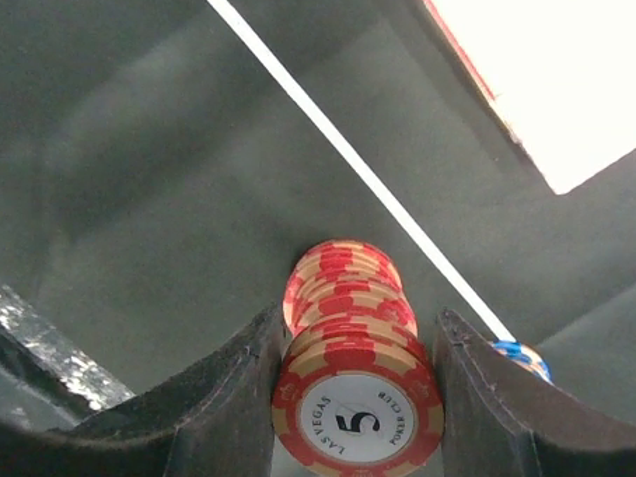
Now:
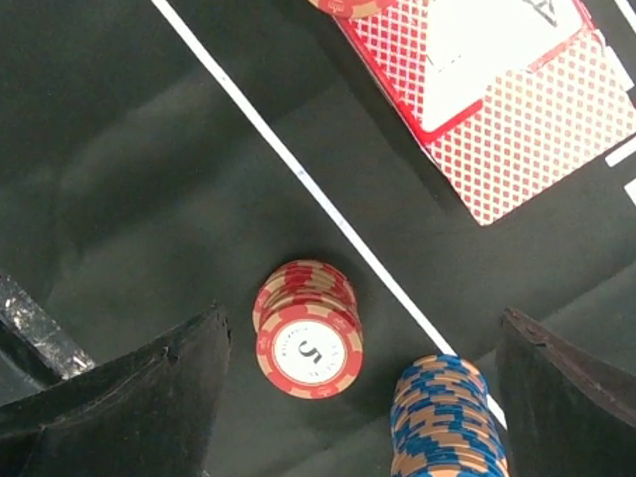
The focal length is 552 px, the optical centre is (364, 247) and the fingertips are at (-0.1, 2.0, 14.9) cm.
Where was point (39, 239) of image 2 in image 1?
[23, 227]
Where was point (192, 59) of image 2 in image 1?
out of view
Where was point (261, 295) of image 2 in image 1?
[292, 283]
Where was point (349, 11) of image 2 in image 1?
out of view
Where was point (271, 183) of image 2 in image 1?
[297, 149]
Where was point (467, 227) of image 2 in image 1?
[531, 194]
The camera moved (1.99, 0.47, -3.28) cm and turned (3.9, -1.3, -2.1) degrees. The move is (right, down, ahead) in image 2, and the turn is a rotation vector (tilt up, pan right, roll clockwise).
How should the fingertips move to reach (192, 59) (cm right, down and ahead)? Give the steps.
Same point in image 1: out of view, so can't triangulate
Estimated depth ≈ 20.2 cm
Right of the camera ≈ -6.4 cm
Down from the camera ≈ -7.0 cm
Offset = (right, down, depth) − fingertips = (-6.4, -7.0, 20.2) − (-0.1, 2.0, 14.9) = (-6.3, -9.0, 5.3) cm
Between the fingers? no
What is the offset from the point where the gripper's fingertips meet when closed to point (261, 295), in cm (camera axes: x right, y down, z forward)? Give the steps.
Same point in image 1: (292, 283)
Lens distortion: small
Without the rotation = (292, 283) rotated by (-3.9, 1.3, 2.1) degrees = (302, 318)
Disparity in x = 302 − 261 = 41 px
Pixels from centre = 302 − 364 = -62 px
Depth = (focal length × move right − pixels from centre × move ahead) / disparity = (552 × 1.99 − (-62) × (-3.28)) / 41 = (1098.48 − 203.36) / 41 = 895.12 / 41 = 21.8 cm
Right of the camera = (x − centre x) × depth / focal length = (261 − 364) × 21.8 / 552 = -4.1 cm
Down from the camera = (y − centre y) × depth / focal length = (295 − 247) × 21.8 / 552 = 1.9 cm
Offset = (right, down, depth) − fingertips = (-4.1, 1.9, 21.8) − (-0.1, 2.0, 14.9) = (-4.0, -0.1, 6.9) cm
Between the fingers? no
